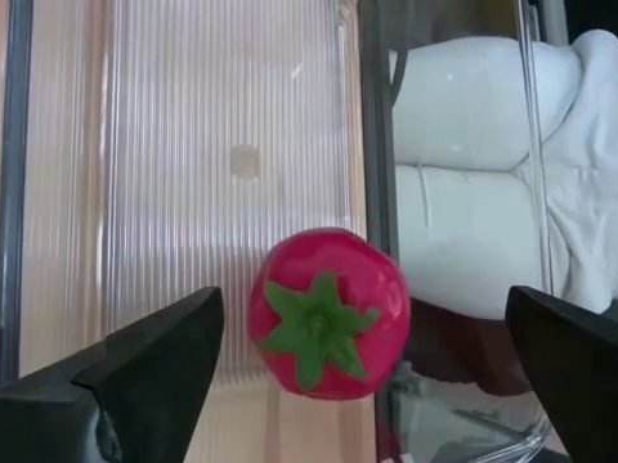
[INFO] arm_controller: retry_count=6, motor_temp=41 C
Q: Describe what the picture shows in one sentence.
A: A red toy-like tomato with a green star-shaped top sits between two dark gripper fingers, above a ribbed clear surface, with white padded items in a clear container to the right.
Q: For this photo, is pixel (523, 130) or pixel (394, 435) closer to the camera?
A: Pixel (394, 435).
Q: Estimate how far from the lens pixel (243, 241) is. (in centimetres)
A: 19.8 centimetres.
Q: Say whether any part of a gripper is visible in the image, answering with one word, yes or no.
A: Yes
Q: If I'm looking through this camera, how far away is the red tomato at (328, 313)? (in centimetres)
A: 14.0 centimetres.
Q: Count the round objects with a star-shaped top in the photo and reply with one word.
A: One
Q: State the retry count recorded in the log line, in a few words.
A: 6 retries
